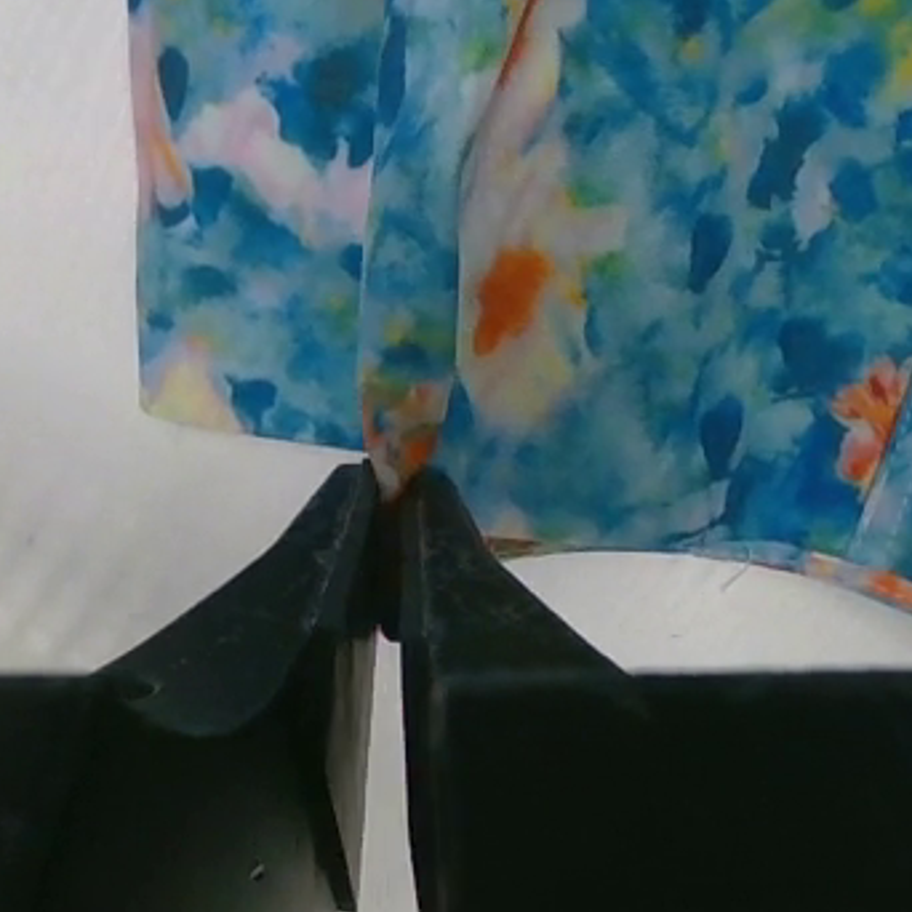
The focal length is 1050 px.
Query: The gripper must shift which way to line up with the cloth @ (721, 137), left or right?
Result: right
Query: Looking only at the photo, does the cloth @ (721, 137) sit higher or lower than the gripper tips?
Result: higher
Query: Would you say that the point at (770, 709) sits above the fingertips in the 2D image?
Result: no
